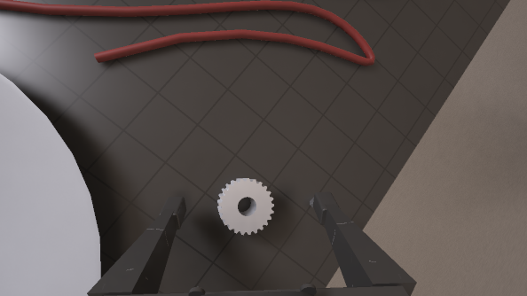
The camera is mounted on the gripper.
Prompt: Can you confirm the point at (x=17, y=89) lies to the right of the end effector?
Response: No

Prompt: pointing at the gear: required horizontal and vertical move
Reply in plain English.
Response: 0.3 centimetres to the right and 0.8 centimetres down to line up with the gear.

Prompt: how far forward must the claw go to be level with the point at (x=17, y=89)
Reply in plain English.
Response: About 1.4 centimetres along the axis.

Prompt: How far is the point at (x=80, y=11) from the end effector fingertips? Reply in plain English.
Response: My estimate: 15.6 centimetres.

